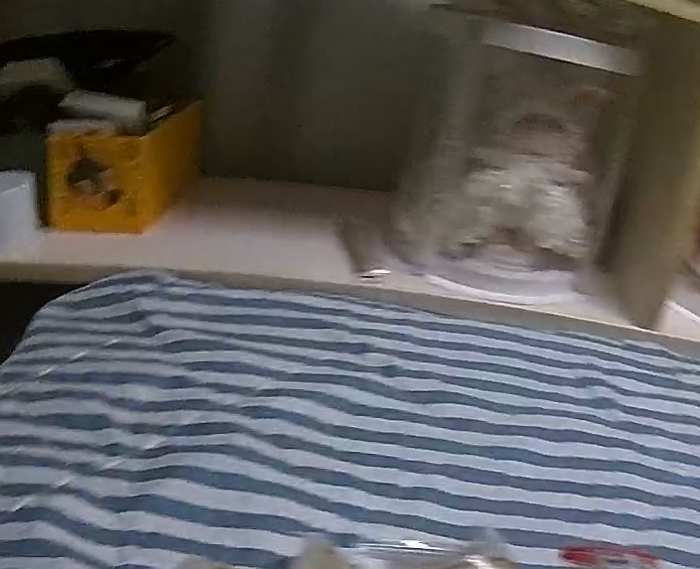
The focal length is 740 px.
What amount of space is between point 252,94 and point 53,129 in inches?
10.43

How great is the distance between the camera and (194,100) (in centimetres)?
75.9

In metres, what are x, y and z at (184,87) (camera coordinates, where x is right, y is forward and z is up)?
(-0.184, 0.804, 0.228)

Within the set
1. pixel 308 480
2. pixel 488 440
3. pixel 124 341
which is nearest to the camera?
pixel 308 480

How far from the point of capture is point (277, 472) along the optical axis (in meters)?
0.370

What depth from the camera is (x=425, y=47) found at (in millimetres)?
777

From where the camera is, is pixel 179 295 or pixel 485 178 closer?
pixel 179 295

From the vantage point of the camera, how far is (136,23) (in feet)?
2.556

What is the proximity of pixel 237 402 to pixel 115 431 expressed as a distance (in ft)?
0.239

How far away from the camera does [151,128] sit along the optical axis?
2.040ft

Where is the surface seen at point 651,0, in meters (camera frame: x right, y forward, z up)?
(0.197, 0.461, 0.210)

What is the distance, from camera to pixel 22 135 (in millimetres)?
602

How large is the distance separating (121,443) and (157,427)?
23 mm

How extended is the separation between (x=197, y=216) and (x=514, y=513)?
0.421 m

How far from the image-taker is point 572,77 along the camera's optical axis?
548 millimetres

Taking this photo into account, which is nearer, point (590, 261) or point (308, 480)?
point (308, 480)

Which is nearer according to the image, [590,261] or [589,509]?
[589,509]

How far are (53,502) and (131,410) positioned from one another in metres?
0.088

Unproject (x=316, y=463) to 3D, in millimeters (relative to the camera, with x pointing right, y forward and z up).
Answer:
(-18, 386, -94)

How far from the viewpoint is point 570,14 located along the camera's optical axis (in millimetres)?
537

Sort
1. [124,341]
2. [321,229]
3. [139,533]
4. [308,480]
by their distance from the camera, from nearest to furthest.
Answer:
[139,533] < [308,480] < [124,341] < [321,229]

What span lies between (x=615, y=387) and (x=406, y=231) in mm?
215

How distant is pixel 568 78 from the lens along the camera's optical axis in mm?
550
